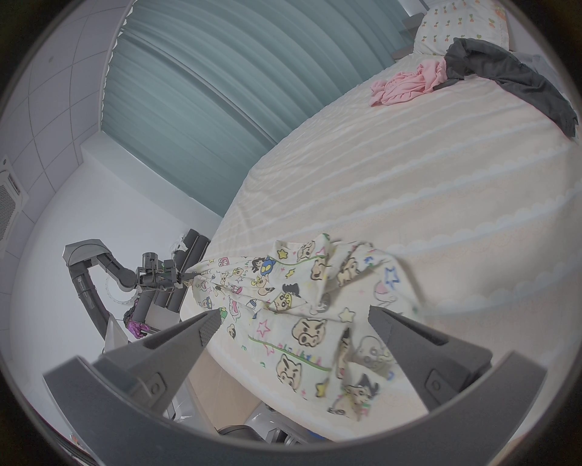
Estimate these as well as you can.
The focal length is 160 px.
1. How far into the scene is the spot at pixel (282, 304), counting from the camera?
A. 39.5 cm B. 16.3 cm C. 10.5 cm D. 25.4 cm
D.
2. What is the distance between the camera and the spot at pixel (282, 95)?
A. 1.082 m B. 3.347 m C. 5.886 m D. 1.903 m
A.
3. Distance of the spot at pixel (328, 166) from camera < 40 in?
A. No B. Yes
B.
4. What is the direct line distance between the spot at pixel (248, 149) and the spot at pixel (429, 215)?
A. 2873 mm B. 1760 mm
B.
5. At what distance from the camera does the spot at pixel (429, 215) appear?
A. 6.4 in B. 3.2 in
A.
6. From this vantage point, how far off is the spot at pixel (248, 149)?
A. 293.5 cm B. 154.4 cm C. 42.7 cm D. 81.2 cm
B.
